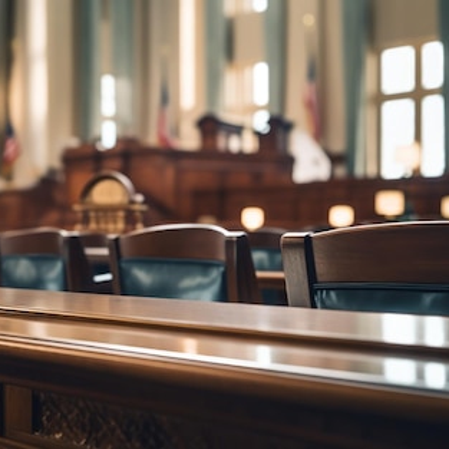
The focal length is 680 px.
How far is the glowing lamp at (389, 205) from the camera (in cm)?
647.5
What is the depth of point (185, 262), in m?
1.789
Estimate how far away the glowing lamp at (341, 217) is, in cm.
734.8
